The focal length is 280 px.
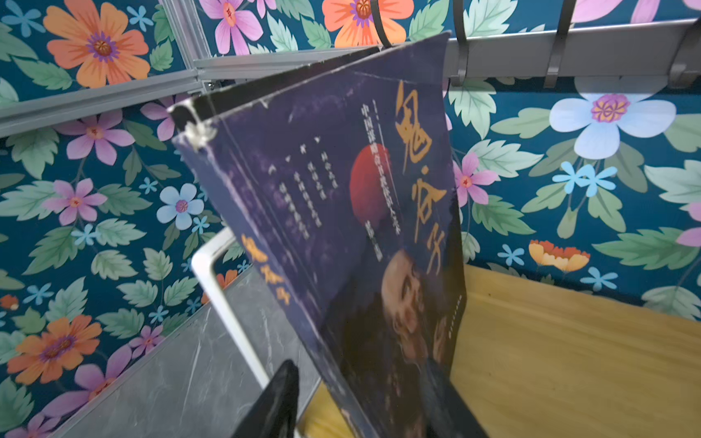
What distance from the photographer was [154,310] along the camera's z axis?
1.866ft

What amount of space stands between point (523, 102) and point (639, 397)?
252 mm

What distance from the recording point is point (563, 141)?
0.936ft

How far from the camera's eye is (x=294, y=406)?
92 mm

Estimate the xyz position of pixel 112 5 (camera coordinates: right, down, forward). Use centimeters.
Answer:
(-35.3, -29.8, 41.5)

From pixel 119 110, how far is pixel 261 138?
1.688ft

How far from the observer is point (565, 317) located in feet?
0.783

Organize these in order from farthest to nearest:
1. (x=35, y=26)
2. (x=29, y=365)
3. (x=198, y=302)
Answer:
1. (x=198, y=302)
2. (x=29, y=365)
3. (x=35, y=26)

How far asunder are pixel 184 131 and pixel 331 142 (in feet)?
0.174

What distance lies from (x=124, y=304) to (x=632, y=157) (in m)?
0.763

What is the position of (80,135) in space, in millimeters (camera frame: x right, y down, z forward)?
(-406, -118, 424)

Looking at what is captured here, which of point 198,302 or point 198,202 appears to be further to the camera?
point 198,302

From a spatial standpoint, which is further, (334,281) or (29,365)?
(29,365)

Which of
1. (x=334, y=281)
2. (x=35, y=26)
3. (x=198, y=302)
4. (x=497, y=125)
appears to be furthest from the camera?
(x=198, y=302)

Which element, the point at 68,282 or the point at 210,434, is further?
the point at 68,282

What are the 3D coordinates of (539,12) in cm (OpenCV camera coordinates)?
(17.1, -17.6, 24.5)

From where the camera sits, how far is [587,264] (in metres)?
0.331

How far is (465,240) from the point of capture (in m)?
0.409

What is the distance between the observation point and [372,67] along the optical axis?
0.129m

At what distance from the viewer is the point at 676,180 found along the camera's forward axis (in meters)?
0.252

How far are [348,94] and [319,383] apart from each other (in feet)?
0.664

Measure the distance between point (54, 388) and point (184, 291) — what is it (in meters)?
0.219

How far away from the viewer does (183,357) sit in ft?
1.623
